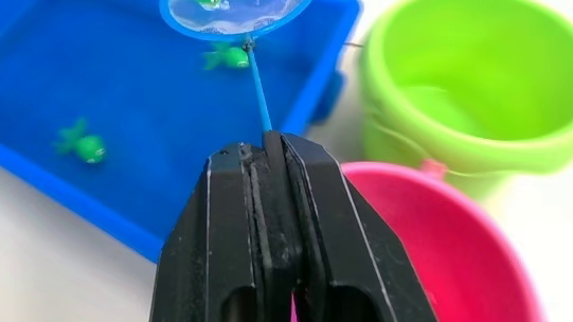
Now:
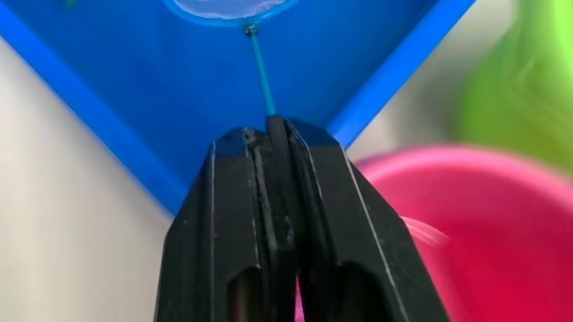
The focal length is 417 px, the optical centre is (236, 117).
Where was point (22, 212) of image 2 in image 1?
[49, 315]
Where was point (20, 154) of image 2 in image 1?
[37, 266]
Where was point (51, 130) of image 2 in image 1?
[60, 239]
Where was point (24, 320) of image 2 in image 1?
out of view
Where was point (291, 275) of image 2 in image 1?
on the gripper
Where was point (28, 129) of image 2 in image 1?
[39, 244]
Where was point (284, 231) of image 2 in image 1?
on the gripper
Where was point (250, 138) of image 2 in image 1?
on the gripper
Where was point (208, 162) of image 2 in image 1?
on the gripper
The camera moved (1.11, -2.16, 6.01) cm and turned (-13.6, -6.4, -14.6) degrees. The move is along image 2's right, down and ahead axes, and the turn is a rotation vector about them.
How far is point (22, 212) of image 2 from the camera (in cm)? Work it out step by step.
In image 1: (49, 315)
Lens distortion: small
Corrected for the turn = (49, 315) rotated by (13.6, 6.4, 14.6) degrees = (85, 158)
Shift in x = 85 - 22 = 63 px
Pixels from centre = 85 - 236 = -151 px
Depth = (focal length * move right - pixels from centre * move ahead) / shift = (417 * 1.11 - (-151) * 6.01) / 63 = (462.87 - (-907.51)) / 63 = 1370.38 / 63 = 21.8 cm
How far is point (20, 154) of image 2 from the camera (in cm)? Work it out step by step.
In image 1: (37, 266)
Lens distortion: small
Corrected for the turn = (37, 266) rotated by (13.6, 6.4, 14.6) degrees = (82, 114)
Shift in x = 82 - 20 = 62 px
Pixels from centre = 82 - 236 = -154 px
Depth = (focal length * move right - pixels from centre * move ahead) / shift = (417 * 1.11 - (-154) * 6.01) / 62 = (462.87 - (-925.54)) / 62 = 1388.41 / 62 = 22.4 cm
